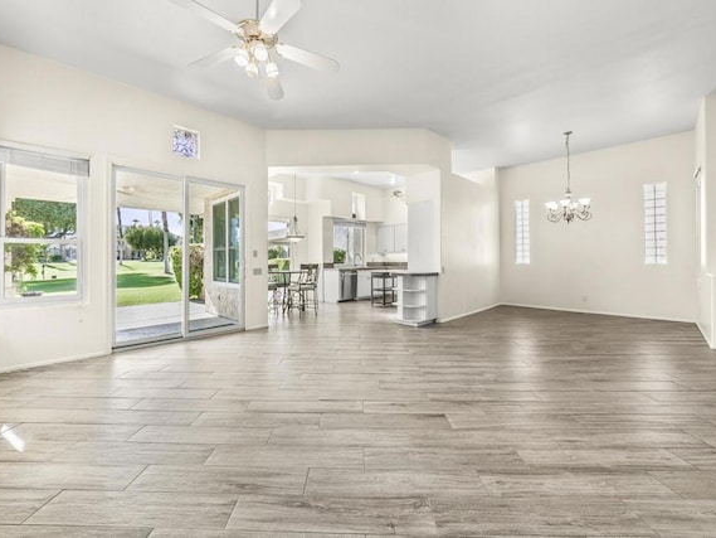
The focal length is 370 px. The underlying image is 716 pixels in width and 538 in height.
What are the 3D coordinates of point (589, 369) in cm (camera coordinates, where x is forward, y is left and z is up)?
(388, -240, -104)

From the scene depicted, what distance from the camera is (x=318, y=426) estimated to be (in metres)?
2.51

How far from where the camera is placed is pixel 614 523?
1580mm

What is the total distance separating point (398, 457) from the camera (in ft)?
6.92

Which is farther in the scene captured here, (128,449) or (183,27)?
(183,27)

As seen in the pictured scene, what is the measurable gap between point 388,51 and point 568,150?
18.1 feet

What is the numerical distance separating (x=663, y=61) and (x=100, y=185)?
6776 mm

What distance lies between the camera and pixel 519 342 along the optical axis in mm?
5241

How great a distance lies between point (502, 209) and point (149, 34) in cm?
823

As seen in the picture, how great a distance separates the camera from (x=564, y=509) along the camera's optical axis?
1665 mm

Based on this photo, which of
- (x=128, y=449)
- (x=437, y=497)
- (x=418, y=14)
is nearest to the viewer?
(x=437, y=497)

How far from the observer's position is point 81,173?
4.25 metres

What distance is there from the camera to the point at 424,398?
3.04 metres

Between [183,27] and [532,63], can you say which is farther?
[532,63]

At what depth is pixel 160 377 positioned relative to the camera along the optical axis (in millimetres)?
3575

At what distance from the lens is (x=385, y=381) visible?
3.50 meters

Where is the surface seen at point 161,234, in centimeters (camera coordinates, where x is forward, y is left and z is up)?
(539, 292, 51)

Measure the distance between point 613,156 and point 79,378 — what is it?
962 cm

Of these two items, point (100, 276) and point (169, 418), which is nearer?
point (169, 418)

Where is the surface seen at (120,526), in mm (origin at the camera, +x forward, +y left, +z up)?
(1528, 1005, -1084)

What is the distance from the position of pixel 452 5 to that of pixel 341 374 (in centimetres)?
355

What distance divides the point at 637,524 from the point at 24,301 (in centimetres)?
537

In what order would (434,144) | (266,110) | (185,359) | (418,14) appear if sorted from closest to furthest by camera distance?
(418,14) → (185,359) → (266,110) → (434,144)
